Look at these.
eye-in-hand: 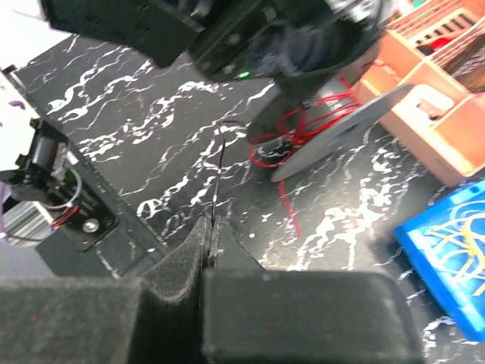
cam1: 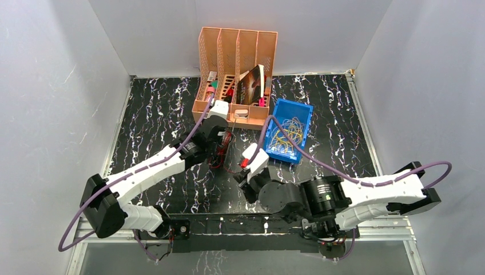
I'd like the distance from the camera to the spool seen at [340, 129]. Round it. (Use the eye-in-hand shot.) about 35 cm
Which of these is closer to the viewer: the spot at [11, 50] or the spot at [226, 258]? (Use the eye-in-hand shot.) the spot at [226, 258]
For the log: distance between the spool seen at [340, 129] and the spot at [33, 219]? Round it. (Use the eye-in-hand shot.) about 44 cm
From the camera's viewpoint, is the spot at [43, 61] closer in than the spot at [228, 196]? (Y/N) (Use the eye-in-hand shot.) N
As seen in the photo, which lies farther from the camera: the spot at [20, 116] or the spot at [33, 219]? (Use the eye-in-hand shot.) the spot at [33, 219]
